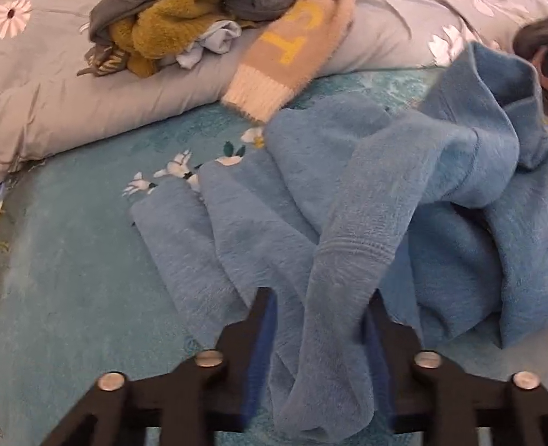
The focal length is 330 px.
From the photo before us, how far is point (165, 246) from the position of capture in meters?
0.278

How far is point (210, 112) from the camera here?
0.376m

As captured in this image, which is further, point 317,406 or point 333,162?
point 333,162

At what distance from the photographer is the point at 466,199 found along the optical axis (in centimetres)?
13.0

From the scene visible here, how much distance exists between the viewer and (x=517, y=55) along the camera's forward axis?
28.0cm

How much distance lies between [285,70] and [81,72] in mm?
321

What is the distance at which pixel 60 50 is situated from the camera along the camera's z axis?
0.574m

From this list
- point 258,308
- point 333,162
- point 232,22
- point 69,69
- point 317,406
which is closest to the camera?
point 258,308

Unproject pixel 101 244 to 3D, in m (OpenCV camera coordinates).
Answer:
(-0.174, 0.023, 0.300)

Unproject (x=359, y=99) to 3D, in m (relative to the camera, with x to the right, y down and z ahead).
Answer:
(0.084, -0.123, 0.304)

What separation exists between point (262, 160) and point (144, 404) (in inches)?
10.20

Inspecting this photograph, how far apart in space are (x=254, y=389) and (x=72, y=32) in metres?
0.893

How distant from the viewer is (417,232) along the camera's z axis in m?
0.162

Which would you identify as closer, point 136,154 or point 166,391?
point 166,391

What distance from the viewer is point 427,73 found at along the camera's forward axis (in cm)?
35.0

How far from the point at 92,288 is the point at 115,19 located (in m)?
0.313

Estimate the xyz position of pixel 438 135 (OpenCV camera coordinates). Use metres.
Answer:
(0.063, -0.034, 0.113)

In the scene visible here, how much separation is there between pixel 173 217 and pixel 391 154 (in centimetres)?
22.3

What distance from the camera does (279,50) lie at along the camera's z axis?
342mm

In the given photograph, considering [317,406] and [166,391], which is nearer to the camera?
[166,391]

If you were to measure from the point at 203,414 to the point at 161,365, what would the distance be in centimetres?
18.2

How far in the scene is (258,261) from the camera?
23.6 cm

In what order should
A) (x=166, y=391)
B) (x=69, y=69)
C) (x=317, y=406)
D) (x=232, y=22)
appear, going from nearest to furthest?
(x=166, y=391) < (x=317, y=406) < (x=232, y=22) < (x=69, y=69)
